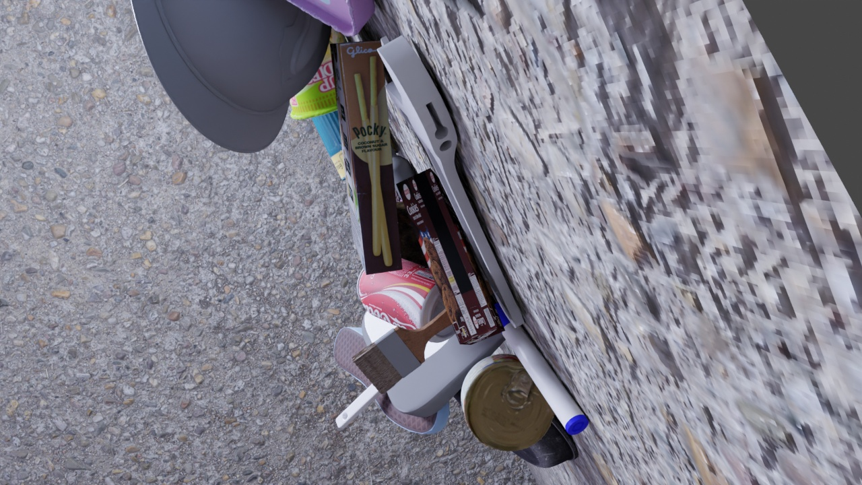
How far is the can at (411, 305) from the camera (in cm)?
59.7
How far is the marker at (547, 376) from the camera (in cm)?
52.6
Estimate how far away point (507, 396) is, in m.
0.569
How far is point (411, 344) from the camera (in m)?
0.537
